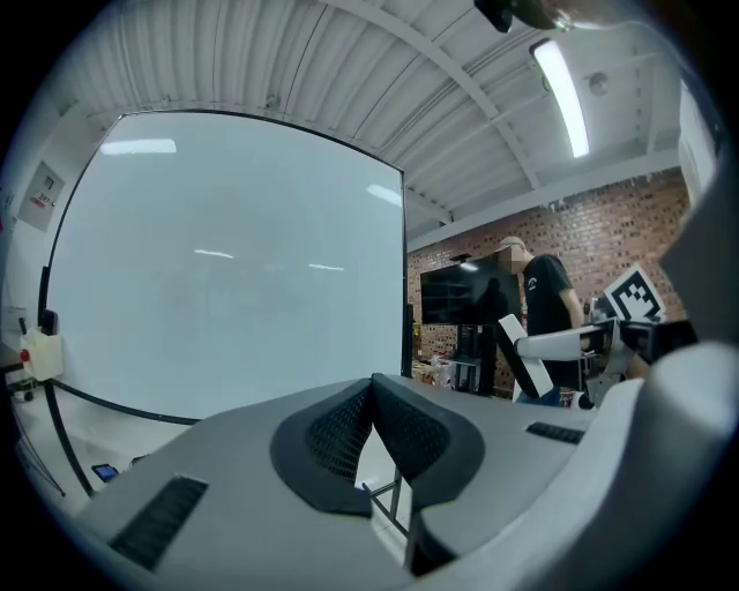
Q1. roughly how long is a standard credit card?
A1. A standard credit card is about 85.6 mm long.

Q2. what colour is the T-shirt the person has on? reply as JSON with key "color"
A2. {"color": "black"}

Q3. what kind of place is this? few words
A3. An indoor workshop or lab

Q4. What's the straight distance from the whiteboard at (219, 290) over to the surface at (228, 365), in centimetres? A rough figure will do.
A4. About 16 centimeters, straight-line.

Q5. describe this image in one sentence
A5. A fisheye view past a gripper's dark fingertips shows a big blank whiteboard on the left, and on the right a person in a cap and dark T-shirt near a wall-side screen and some robotic equipment.

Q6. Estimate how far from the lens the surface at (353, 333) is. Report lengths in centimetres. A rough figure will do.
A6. Around 44 centimeters.

